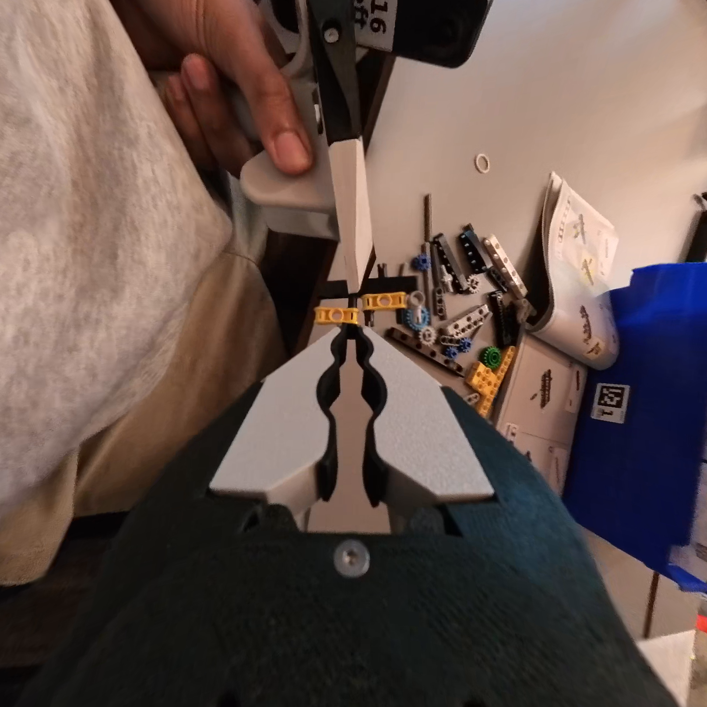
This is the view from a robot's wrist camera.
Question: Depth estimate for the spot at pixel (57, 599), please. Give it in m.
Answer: It's 0.403 m away.

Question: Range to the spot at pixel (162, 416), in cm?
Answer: Maybe 21.3 cm.

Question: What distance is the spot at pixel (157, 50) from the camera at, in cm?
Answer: About 14.5 cm from the camera.

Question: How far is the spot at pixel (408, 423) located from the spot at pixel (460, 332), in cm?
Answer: I'd say 20.5 cm.

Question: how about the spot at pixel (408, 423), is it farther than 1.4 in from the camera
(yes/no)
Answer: Yes.

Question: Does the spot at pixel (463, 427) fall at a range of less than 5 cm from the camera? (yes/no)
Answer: No.

